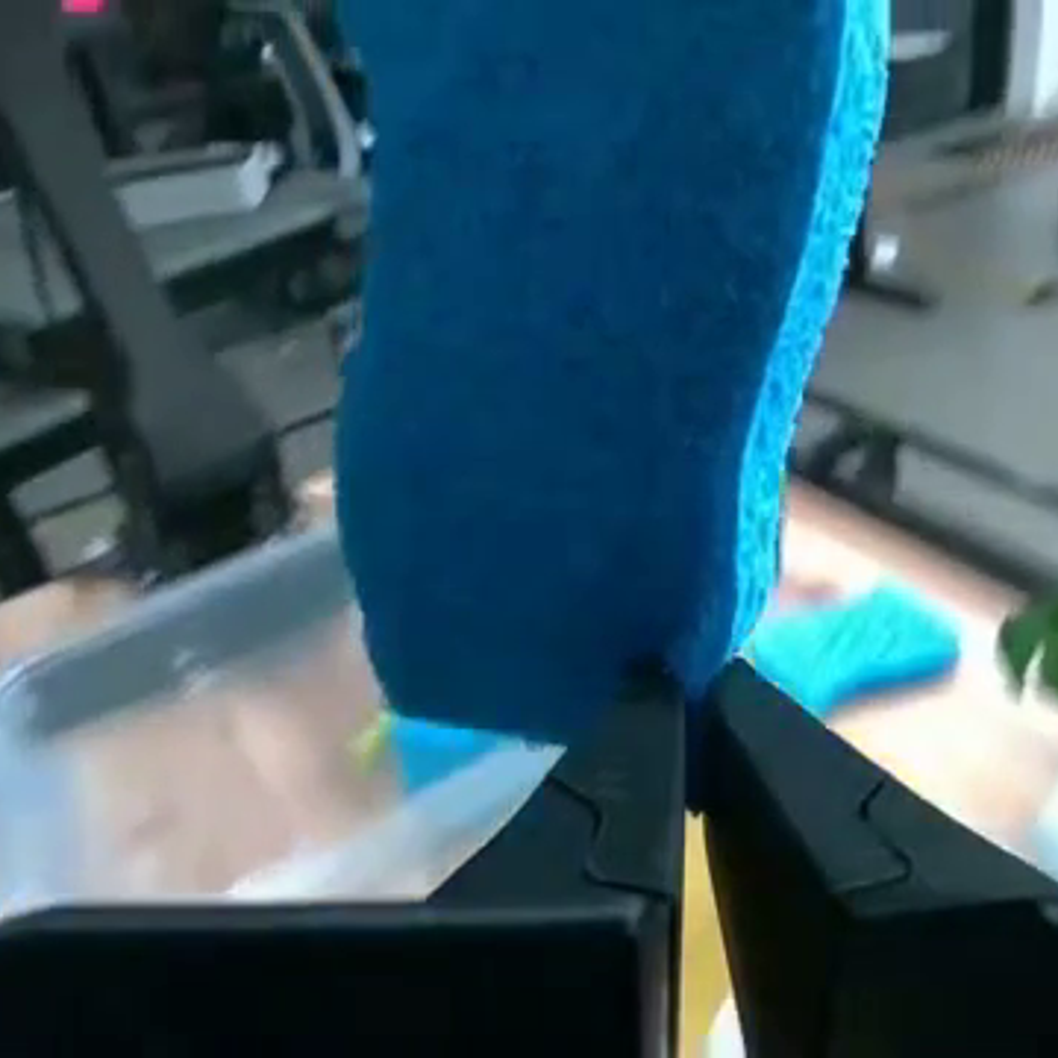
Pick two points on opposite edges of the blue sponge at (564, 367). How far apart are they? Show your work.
Real size ~ 5.4 cm
Opposite edges: (349, 365), (807, 371)
Apparent size = sqrt((807 - 349)**2 + (371 - 365)**2) = 458 px
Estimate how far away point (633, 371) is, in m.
0.100
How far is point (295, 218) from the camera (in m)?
1.047
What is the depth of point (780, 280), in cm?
9.2
